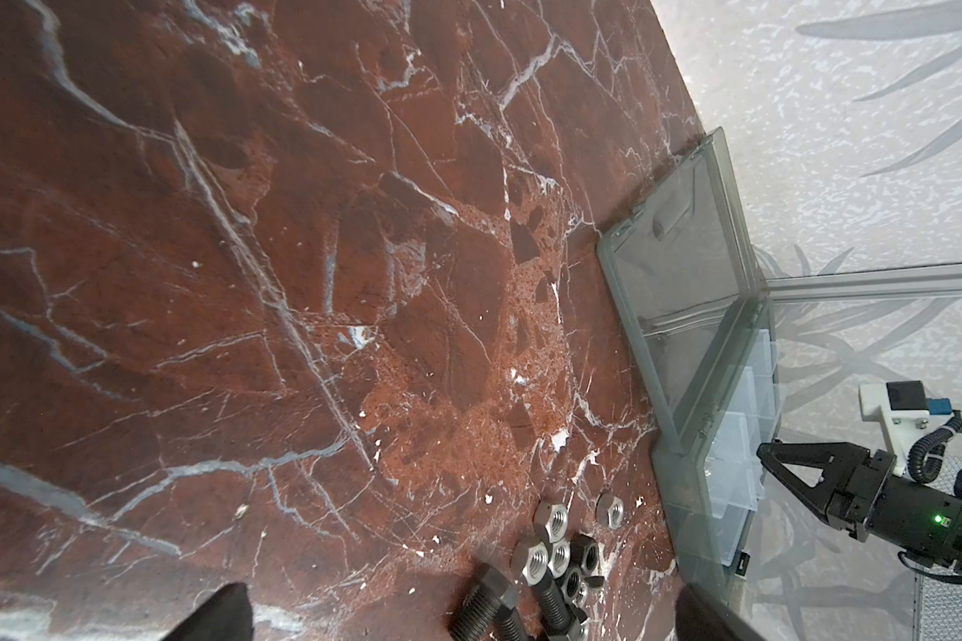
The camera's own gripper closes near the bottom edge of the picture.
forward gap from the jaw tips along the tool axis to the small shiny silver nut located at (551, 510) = 15.9 cm.
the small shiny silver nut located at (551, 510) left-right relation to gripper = Right.
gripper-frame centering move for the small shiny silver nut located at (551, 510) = Right 6.1 cm and down 12.5 cm.
